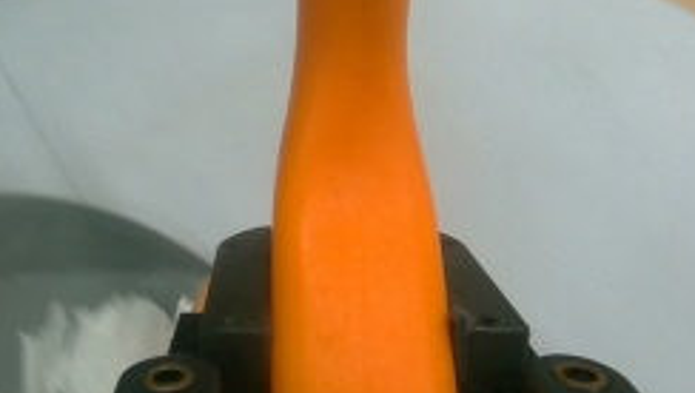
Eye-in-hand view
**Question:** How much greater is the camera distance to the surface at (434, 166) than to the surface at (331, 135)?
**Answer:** It's 6.8 in deeper.

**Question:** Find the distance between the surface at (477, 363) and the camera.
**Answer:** Around 3.0 in.

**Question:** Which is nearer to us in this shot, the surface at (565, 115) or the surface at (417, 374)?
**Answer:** The surface at (417, 374) is closer to the camera.

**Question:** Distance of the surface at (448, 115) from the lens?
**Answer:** About 11.2 in.

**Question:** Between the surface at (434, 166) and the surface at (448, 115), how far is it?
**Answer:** About 1.3 in.

